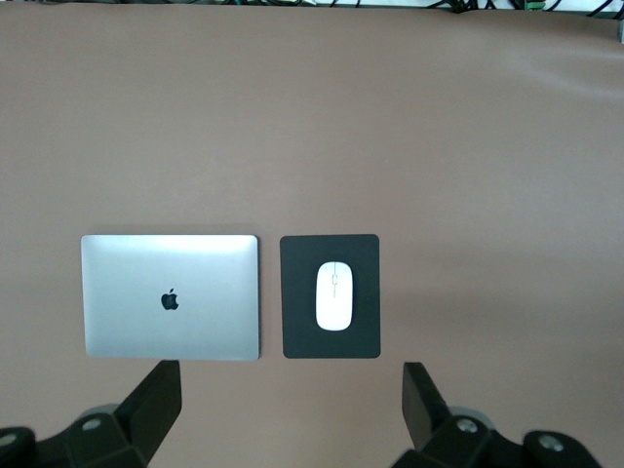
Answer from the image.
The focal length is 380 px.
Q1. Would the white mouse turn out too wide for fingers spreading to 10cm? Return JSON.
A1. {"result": false}

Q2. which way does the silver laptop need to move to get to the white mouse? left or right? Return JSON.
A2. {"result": "right"}

